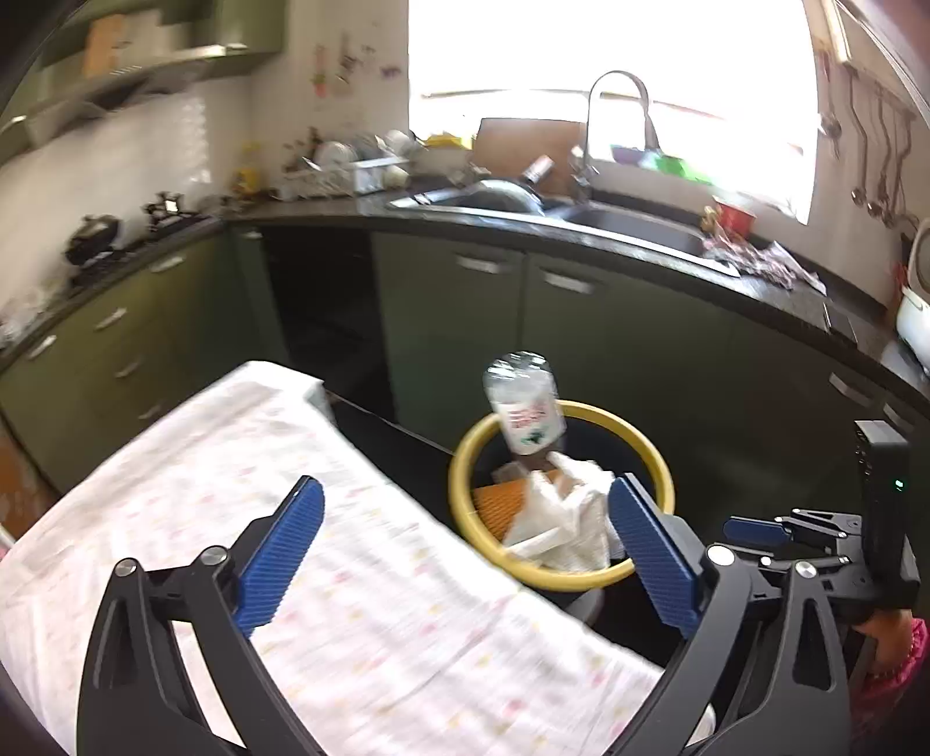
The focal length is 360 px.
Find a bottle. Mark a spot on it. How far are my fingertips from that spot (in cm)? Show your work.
Where the fingertips would meet: pixel (460, 476), depth ≈ 13.1 cm
Bottle: pixel (518, 381), depth ≈ 34.5 cm
Ahead = object depth - fingertip depth = 34.5 - 13.1 = 21.4 cm
Right of the fingertips ≈ 5.6 cm
Down from the fingertips ≈ -3.7 cm
Straight-line distance = sqrt(ahead^2 + right^2 + down^2) = sqrt(21.4^2 + 5.6^2 + (-3.7)^2) = 22.4 cm
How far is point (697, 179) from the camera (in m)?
0.76
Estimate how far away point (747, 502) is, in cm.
59.9
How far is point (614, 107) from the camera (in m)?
0.77
